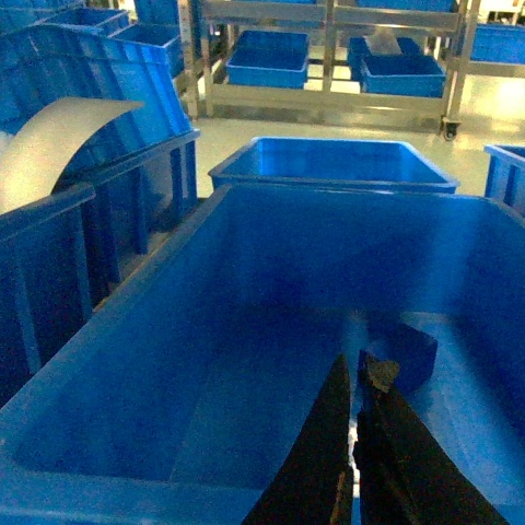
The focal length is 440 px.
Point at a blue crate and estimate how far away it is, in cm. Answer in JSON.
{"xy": [364, 164], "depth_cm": 93.9}
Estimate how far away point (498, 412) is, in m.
0.403
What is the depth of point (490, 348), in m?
0.471
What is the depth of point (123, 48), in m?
0.671
